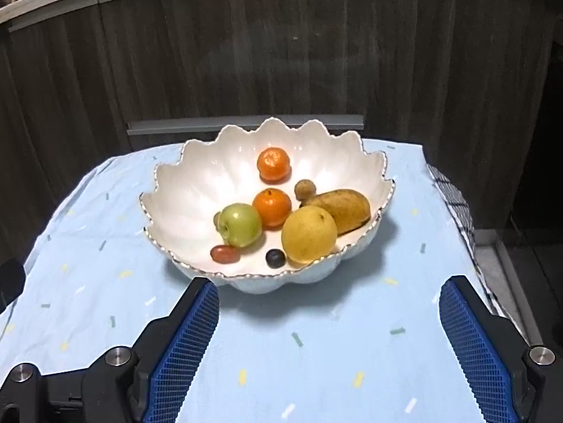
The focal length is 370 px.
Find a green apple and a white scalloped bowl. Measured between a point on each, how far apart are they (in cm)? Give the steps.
Green apple: at (238, 223), depth ≈ 37.2 cm
White scalloped bowl: at (215, 174), depth ≈ 48.3 cm
Difference across the image ≈ 8.0 cm
Depth difference = 48.3 − 37.2 = 11.1 cm
Straight-line distance = √(difference across the image² + depth difference²) = √(8.0² + 11.1²) = 13.7 cm
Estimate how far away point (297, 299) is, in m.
0.344
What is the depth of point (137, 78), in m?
0.745
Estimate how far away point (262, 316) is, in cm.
32.9
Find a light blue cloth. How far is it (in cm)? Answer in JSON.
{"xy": [331, 422], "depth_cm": 24.0}
